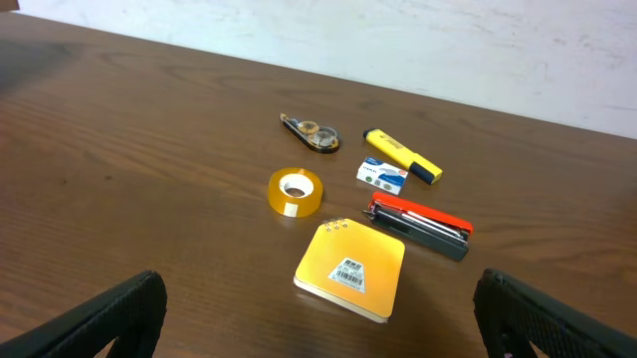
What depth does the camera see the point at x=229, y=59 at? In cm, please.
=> Approximately 59.4 cm.
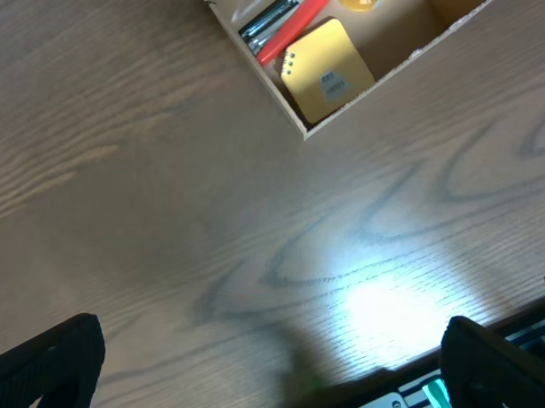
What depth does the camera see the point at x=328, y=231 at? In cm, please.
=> Approximately 41.0 cm.
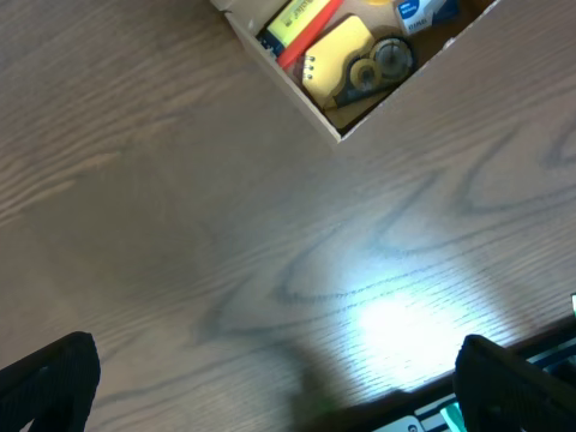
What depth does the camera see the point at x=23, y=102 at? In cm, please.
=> Approximately 41.1 cm.
